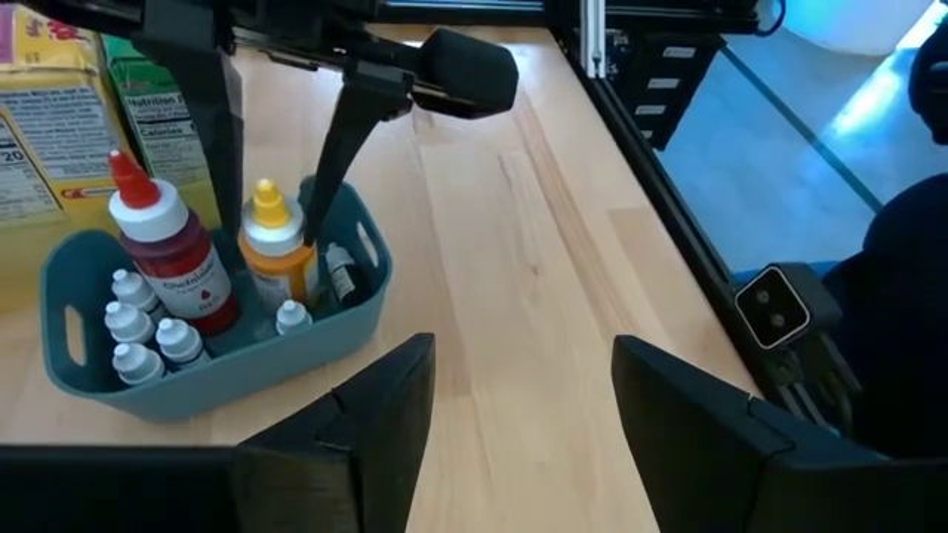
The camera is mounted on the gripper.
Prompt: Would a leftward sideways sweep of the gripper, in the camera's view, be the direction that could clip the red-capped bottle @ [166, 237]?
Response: yes

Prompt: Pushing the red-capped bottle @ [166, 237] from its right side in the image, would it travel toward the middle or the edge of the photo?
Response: the edge

